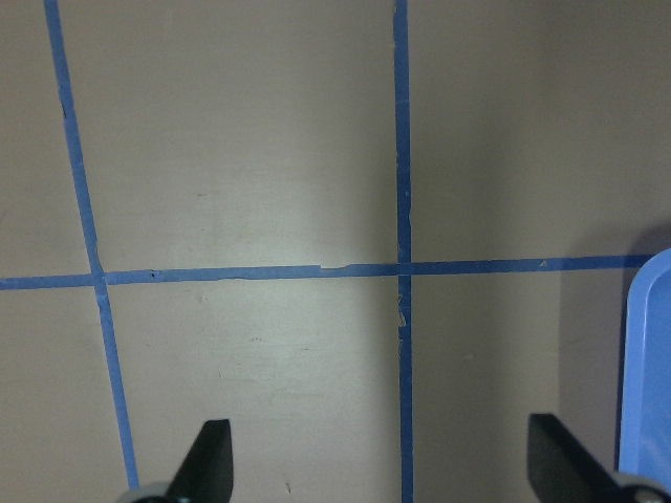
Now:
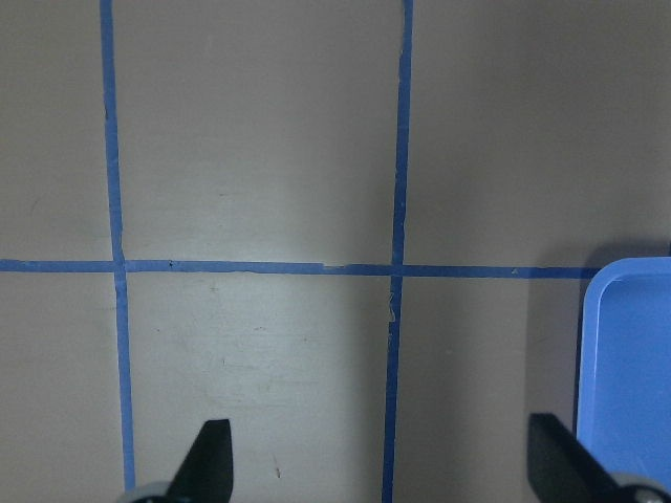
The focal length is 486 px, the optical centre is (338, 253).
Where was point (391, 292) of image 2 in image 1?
[400, 294]
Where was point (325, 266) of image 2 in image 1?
[322, 268]
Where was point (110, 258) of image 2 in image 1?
[88, 271]
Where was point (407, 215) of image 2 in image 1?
[413, 205]
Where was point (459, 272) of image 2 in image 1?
[478, 268]
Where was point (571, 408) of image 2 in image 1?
[614, 413]
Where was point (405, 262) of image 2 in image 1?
[413, 259]
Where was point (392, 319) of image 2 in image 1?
[402, 323]
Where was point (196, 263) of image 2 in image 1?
[180, 272]
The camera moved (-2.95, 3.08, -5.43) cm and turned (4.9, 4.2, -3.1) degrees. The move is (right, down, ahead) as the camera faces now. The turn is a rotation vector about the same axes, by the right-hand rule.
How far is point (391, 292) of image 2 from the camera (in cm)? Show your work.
In image 1: (400, 294)
Lens distortion: small
With the camera's turn undone = (400, 294) rotated by (-4.9, -4.2, 3.1) degrees = (361, 338)
Disparity in y = 338 - 292 = 46 px
Pixels from centre = 338 - 253 = 85 px
Depth = (focal length * move down - pixels from centre * move ahead) / disparity = (486 * 3.08 - 85 * (-5.43)) / 46 = (1496.88 - (-461.55)) / 46 = 1958.43 / 46 = 42.6 cm
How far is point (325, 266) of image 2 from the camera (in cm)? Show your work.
In image 1: (322, 268)
Lens distortion: small
With the camera's turn undone = (322, 268) rotated by (-4.9, -4.2, 3.1) degrees = (284, 308)
Disparity in y = 308 - 266 = 42 px
Pixels from centre = 308 - 253 = 55 px
Depth = (focal length * move down - pixels from centre * move ahead) / disparity = (486 * 3.08 - 55 * (-5.43)) / 42 = (1496.88 - (-298.65)) / 42 = 1795.53 / 42 = 42.8 cm
